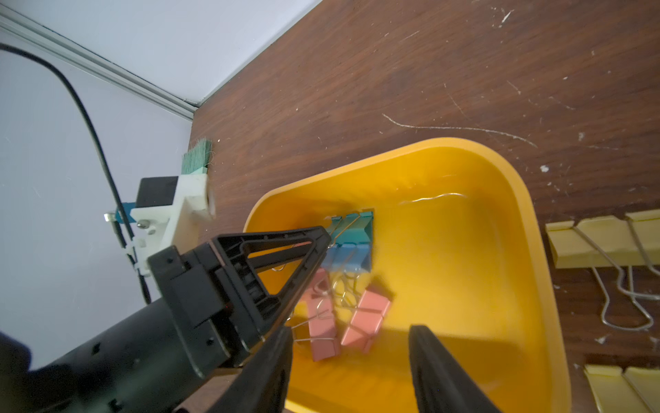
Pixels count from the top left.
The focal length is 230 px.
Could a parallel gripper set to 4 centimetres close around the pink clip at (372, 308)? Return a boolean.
true
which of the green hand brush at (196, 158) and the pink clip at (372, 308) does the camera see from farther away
the green hand brush
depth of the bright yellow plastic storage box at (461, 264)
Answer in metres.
0.180 metres
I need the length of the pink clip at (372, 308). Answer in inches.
2.0 inches
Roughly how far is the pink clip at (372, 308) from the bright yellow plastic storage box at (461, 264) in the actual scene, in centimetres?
8.0 centimetres
